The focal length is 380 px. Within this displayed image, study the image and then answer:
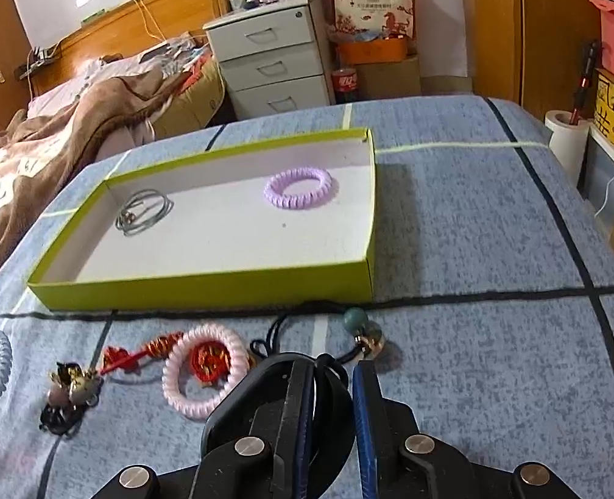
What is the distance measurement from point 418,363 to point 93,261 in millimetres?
282

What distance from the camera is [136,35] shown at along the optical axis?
5.078 feet

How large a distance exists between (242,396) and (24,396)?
216 millimetres

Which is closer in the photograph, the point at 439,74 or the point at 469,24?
the point at 469,24

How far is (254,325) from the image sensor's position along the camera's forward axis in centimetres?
20.6

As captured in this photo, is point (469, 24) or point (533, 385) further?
point (469, 24)

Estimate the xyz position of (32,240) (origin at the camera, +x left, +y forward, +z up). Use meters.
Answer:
(0.343, 0.376, 0.019)

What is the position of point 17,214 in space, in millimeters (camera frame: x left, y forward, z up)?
(595, 600, 85)

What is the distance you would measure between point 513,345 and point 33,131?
1.972 metres

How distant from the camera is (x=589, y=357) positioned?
0.139m

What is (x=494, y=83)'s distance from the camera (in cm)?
106.3

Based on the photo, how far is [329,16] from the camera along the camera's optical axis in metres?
1.376

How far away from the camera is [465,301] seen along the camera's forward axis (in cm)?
18.3

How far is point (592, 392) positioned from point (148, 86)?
4.767ft

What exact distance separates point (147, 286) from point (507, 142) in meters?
0.305

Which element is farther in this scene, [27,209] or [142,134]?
[142,134]

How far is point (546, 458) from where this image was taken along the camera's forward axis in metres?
0.114

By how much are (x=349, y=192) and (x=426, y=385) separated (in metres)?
0.161

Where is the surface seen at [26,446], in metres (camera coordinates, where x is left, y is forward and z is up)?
(0.190, 0.170, -0.124)

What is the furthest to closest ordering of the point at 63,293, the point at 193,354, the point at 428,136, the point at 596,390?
the point at 428,136, the point at 63,293, the point at 193,354, the point at 596,390

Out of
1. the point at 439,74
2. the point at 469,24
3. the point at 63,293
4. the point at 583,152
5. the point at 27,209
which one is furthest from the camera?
the point at 439,74

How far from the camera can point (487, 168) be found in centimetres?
26.4

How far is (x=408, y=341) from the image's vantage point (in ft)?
0.577
